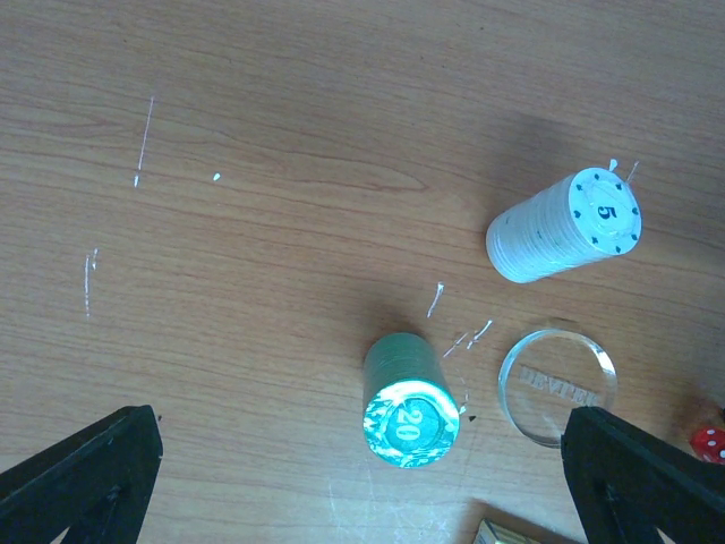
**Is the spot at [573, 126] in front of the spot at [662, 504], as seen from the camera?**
No

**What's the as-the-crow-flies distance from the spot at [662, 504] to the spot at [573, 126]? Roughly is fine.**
22cm

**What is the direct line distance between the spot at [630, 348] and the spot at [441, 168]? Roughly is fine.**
14cm

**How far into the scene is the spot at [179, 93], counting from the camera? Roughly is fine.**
22cm

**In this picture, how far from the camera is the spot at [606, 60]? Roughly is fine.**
24cm

